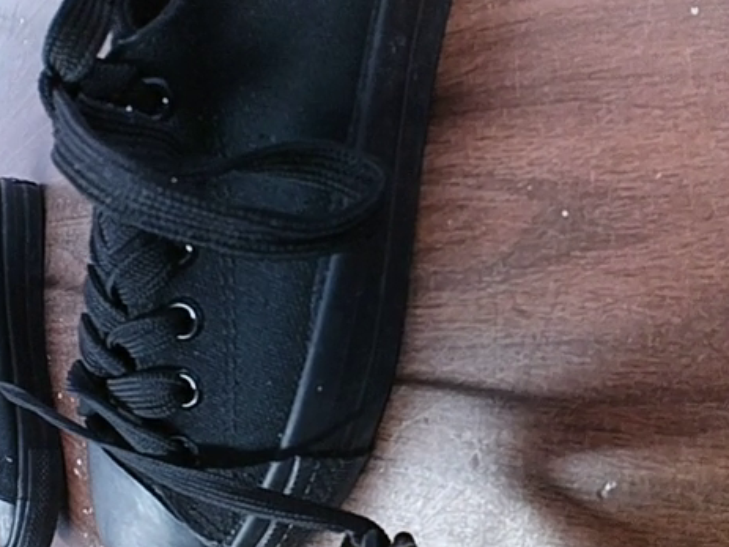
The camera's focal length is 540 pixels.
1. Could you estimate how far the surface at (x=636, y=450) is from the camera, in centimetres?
9.0
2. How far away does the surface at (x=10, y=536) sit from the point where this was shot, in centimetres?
24.7
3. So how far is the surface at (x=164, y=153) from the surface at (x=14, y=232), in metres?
0.260
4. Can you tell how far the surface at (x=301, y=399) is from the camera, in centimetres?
10.9
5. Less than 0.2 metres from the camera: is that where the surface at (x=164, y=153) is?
yes
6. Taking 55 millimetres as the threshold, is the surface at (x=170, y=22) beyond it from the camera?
yes
